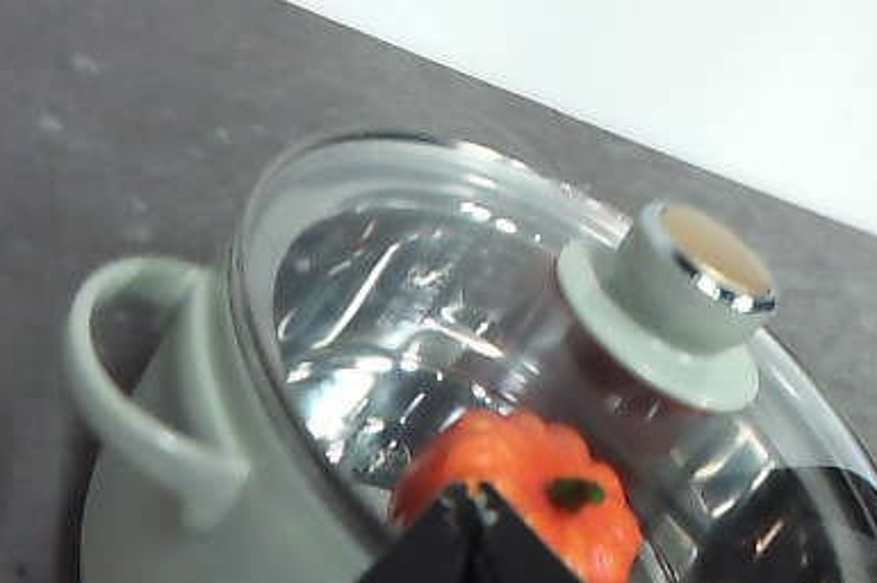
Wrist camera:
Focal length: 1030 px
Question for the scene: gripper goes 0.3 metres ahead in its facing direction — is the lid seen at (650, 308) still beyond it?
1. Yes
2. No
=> 2. No
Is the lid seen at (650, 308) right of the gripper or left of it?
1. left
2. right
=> 2. right
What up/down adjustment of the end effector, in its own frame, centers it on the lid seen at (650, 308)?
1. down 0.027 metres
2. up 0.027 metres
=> 1. down 0.027 metres
